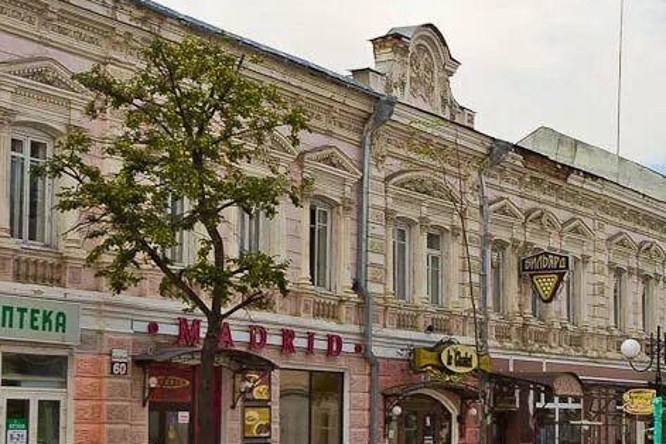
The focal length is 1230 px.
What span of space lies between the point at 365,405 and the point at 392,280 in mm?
3115

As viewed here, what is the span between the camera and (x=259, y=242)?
82.6 feet

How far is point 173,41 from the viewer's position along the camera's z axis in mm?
23407

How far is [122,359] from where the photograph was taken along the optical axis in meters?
21.5

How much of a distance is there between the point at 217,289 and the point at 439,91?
1462 cm

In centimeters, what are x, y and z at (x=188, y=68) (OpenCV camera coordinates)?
(-195, -208, 1737)

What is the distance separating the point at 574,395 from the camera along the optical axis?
33.2 m

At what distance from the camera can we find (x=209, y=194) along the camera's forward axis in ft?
56.1

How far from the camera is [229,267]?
737 inches

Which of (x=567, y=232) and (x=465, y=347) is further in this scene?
(x=567, y=232)

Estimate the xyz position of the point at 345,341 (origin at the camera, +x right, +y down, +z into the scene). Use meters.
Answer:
(0.28, 2.58, 26.65)

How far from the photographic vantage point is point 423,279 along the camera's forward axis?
96.5 feet

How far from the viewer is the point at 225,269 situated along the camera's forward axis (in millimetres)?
17215

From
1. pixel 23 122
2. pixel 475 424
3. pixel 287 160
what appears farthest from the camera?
pixel 475 424

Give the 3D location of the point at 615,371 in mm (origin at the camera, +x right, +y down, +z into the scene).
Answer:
(8573, 4498, 36680)

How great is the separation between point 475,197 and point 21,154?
13600 millimetres

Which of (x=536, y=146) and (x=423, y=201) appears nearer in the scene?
(x=423, y=201)

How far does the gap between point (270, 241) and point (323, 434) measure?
4.35 meters

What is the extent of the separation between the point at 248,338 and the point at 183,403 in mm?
1946

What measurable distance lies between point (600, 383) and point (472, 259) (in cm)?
649

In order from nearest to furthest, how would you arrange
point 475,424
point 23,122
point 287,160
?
point 23,122, point 287,160, point 475,424

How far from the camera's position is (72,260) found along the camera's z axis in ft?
69.1

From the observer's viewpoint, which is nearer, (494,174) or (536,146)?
(494,174)
